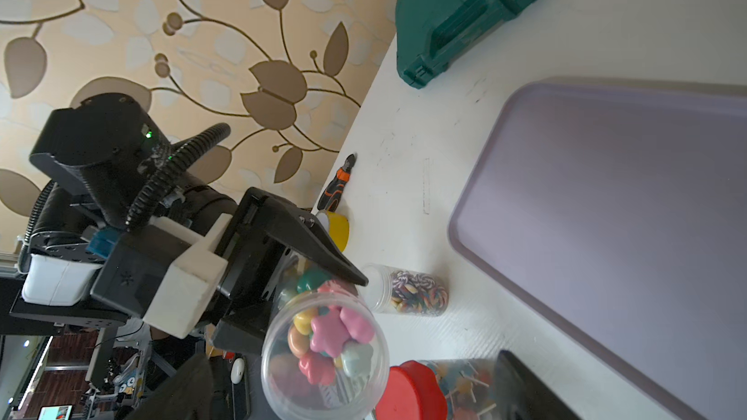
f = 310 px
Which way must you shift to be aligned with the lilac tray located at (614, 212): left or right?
right
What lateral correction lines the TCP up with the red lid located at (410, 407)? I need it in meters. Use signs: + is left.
-0.058
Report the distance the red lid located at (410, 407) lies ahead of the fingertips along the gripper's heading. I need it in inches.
4.1
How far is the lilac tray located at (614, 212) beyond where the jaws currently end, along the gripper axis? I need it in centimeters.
18.6
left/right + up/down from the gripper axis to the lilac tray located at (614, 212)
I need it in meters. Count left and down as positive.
(-0.247, 0.049)
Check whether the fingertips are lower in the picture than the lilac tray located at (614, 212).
yes
